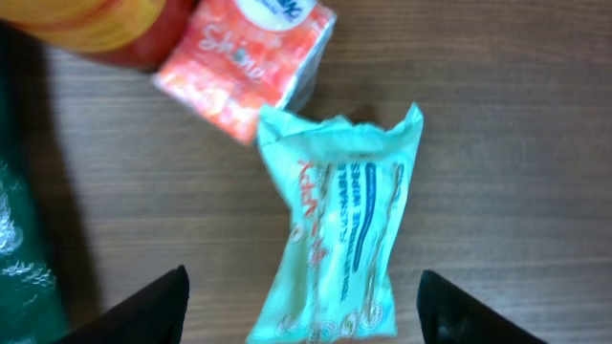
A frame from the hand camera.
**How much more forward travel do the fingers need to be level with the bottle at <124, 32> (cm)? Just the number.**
4.8

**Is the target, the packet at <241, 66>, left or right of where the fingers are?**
left

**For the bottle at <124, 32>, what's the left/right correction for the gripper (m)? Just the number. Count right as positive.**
-0.064

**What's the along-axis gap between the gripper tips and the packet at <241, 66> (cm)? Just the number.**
7.4

